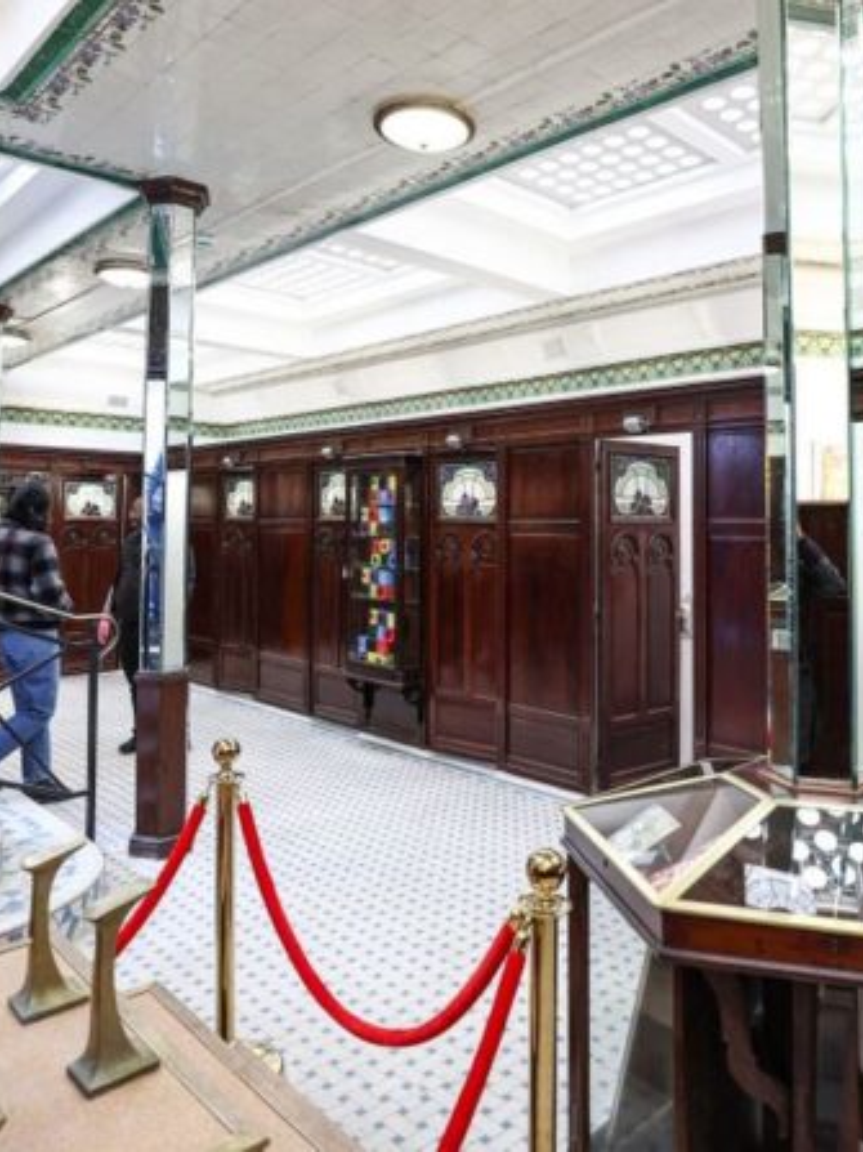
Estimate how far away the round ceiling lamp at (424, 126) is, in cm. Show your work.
Edges: (372, 125), (476, 125)
True size ≈ 39.8 cm
Size in the image = 476 − 372 = 104 px
Focal length ≈ 860 px
Depth = focal length × true size / size in the image = 860 × 39.8 / 104 = 329.1 cm
